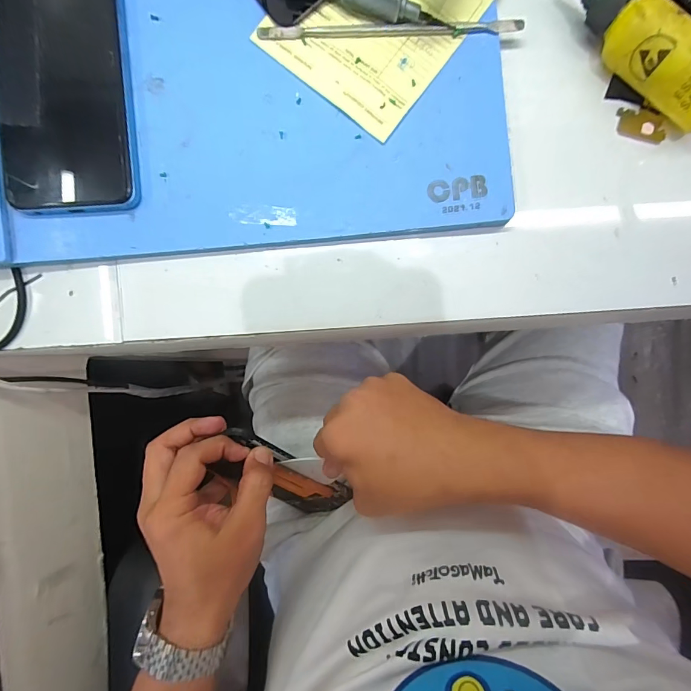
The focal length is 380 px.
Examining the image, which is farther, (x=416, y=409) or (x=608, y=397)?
(x=608, y=397)

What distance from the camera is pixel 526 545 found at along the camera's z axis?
0.272 metres

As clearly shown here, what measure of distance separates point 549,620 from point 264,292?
274 mm

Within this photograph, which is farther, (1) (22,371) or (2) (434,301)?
(1) (22,371)

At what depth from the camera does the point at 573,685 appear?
20.0 cm

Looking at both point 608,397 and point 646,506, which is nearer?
point 646,506

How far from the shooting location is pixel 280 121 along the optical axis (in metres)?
0.252

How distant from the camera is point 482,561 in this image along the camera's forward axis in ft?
0.831

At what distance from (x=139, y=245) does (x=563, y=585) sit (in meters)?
0.370

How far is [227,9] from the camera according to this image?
0.846 feet

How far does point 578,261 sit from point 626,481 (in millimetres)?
143

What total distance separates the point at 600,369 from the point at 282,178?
1.286 ft

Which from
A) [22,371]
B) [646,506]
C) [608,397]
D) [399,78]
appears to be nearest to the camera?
[646,506]

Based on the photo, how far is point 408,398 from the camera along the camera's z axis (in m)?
0.261

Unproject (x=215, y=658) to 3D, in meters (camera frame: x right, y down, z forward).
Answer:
(-0.093, 0.227, 0.264)

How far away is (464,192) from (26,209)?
26.8cm

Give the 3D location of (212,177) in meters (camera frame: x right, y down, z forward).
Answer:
(-0.082, -0.105, 0.253)

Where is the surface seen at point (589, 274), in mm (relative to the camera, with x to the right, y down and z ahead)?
(161, -46, 239)

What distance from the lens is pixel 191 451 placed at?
27.6 cm

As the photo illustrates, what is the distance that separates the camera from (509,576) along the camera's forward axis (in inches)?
9.63

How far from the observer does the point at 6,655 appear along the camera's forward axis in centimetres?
26.9

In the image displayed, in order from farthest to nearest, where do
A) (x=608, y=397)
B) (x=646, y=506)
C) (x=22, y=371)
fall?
(x=608, y=397)
(x=22, y=371)
(x=646, y=506)

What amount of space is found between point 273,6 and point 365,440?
27.7 centimetres
